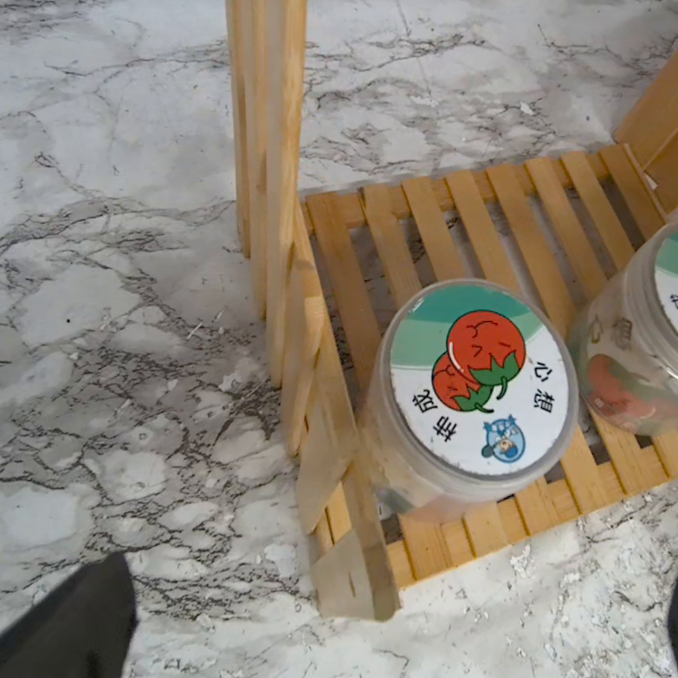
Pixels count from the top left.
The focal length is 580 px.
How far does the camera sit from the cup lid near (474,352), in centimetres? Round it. About 24 cm.
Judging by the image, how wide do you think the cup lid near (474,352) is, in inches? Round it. About 3 in.
